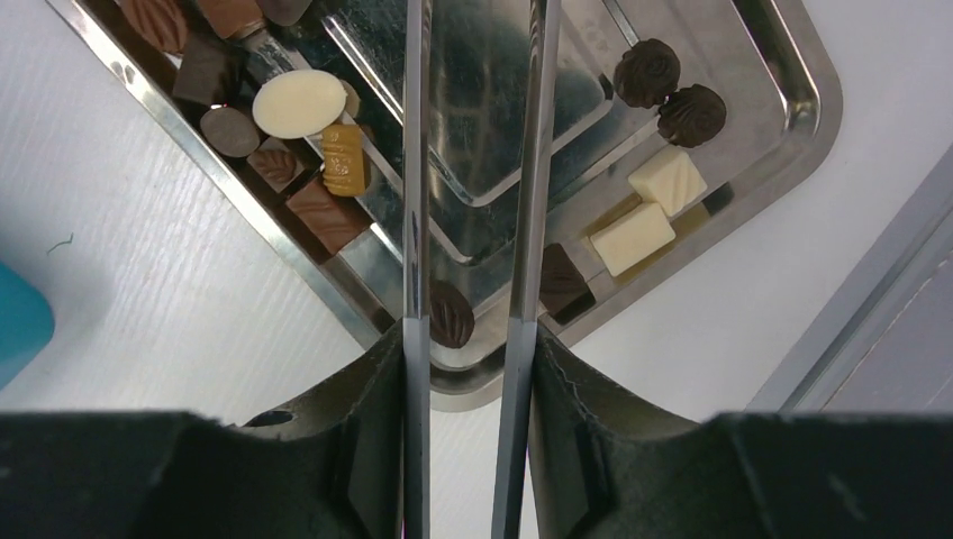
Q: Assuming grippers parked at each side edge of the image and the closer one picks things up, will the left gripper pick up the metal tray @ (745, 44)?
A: no
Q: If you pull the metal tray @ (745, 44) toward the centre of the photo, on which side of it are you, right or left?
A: left
